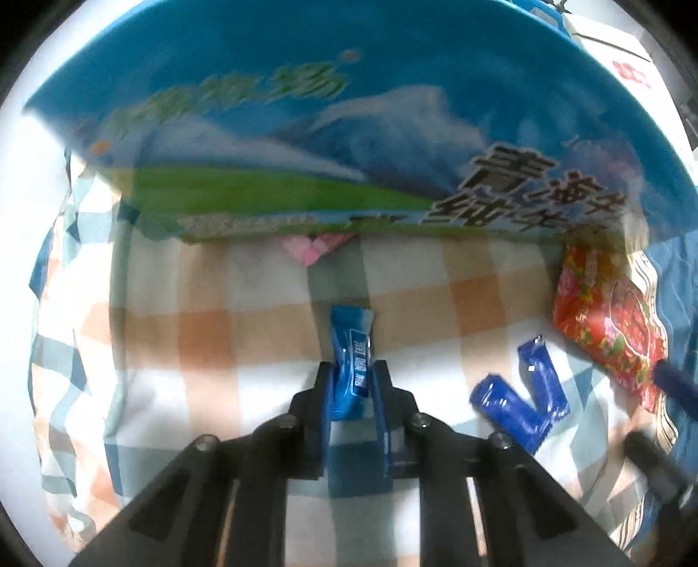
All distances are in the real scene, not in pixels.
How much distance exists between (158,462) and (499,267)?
22.7 centimetres

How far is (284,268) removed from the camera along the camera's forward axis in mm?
134

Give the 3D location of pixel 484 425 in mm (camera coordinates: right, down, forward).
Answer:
(69, 66, 115)

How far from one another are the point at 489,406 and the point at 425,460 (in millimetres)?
72

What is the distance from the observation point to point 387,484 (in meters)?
0.107

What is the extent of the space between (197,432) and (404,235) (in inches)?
6.01

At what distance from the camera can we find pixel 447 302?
13.1cm

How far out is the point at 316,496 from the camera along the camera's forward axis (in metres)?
0.104

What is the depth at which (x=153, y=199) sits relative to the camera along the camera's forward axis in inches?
2.80

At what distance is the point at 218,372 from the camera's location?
0.119m

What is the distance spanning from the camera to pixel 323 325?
12.8cm

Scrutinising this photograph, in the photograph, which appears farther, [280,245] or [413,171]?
[280,245]

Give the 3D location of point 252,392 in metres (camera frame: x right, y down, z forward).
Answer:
(-0.048, 0.045, 0.118)

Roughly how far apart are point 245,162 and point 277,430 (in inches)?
3.13

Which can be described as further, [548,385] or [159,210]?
[548,385]

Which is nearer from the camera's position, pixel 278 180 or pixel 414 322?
pixel 278 180

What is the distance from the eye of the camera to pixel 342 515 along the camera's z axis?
101 mm
